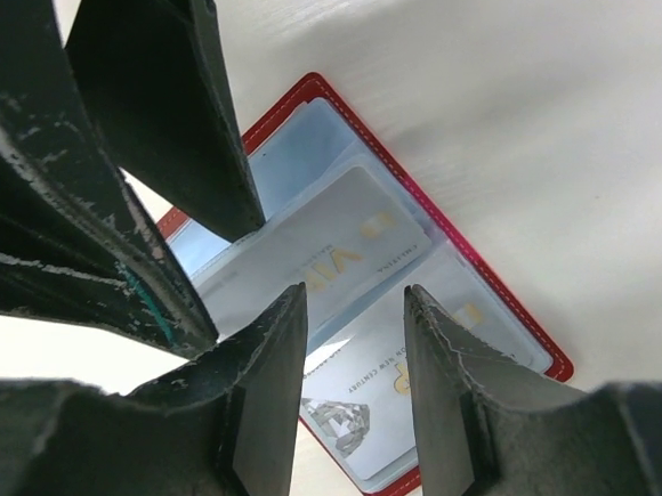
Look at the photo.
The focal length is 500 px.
[INFO] fingertip distance (the pale grey-white VIP card at <349, 238>): 51 millimetres
